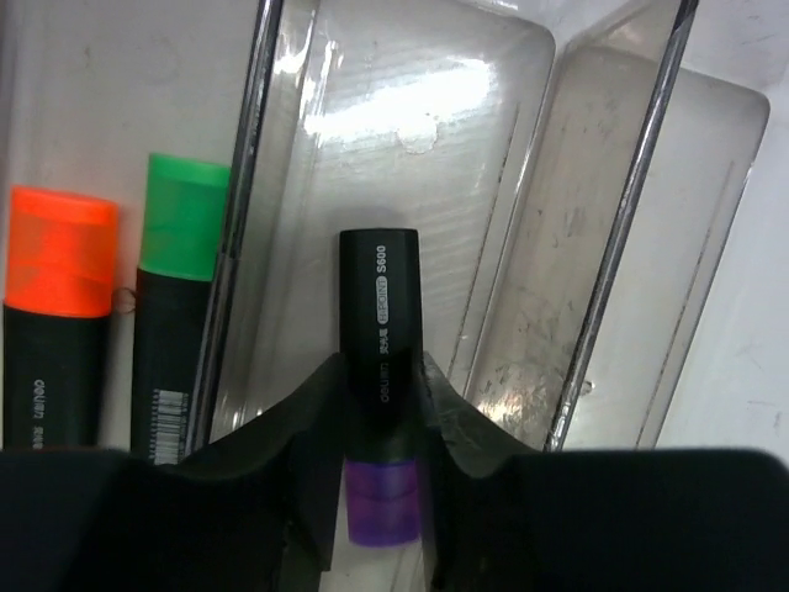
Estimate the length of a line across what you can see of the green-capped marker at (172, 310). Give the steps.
True size ≈ 2.0 cm
Edges: (135, 306), (205, 314)
Size in pixels = √((205 - 135)² + (314 - 306)²) = 70 px
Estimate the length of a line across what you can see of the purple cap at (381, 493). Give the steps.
True size ≈ 2.4 cm
Edges: (380, 464), (385, 546)
Size in pixels = √((385 - 380)² + (546 - 464)²) = 82 px
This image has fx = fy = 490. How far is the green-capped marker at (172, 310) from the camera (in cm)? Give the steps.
Depth = focal length × true size / size in pixels = 490 × 2.0 / 70 = 14.0 cm
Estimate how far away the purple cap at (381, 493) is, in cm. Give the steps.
Depth = focal length × true size / size in pixels = 490 × 2.4 / 82 = 14.3 cm
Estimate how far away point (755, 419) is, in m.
0.187
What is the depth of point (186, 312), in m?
0.136
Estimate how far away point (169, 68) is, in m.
0.137
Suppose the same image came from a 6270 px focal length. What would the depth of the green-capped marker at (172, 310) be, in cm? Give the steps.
Depth = focal length × true size / size in pixels = 6270 × 2.0 / 70 = 179.1 cm
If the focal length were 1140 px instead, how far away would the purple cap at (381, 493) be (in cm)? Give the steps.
Depth = focal length × true size / size in pixels = 1140 × 2.4 / 82 = 33.4 cm
